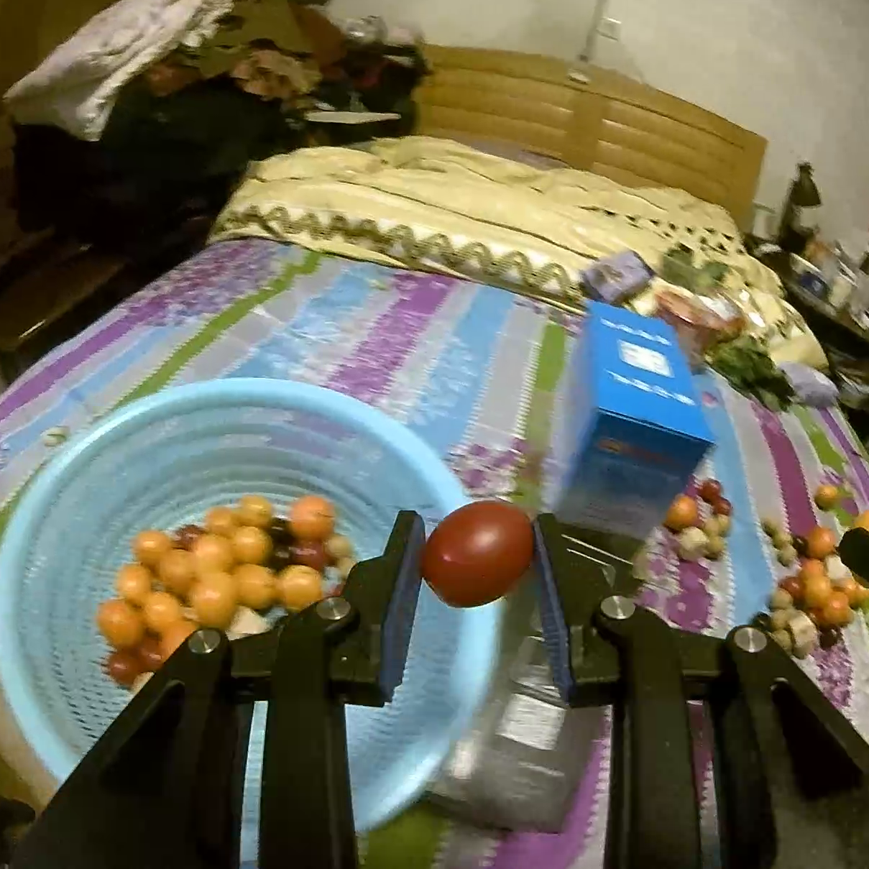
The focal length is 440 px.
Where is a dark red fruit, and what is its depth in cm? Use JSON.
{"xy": [477, 563], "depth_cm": 10.5}
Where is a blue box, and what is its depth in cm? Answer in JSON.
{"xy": [634, 423], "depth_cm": 24.9}
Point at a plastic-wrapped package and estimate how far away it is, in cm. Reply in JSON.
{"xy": [526, 740], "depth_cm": 17.6}
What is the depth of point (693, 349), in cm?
67.3
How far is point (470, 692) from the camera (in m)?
0.186
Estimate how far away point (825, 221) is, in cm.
137.5
